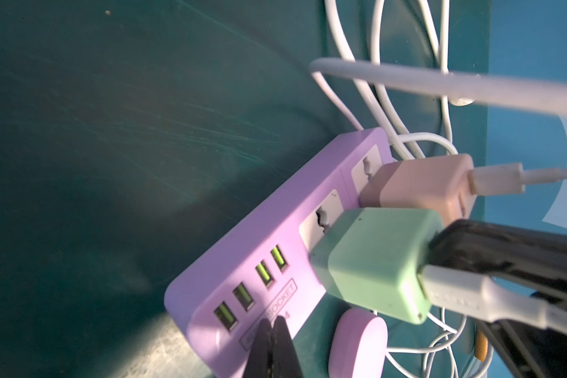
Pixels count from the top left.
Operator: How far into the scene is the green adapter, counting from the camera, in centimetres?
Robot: I'd say 9.4cm.
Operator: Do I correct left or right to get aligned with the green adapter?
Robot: Should be right.
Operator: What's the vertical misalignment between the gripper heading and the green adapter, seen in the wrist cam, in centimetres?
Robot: Shift 2.2cm up to line up.
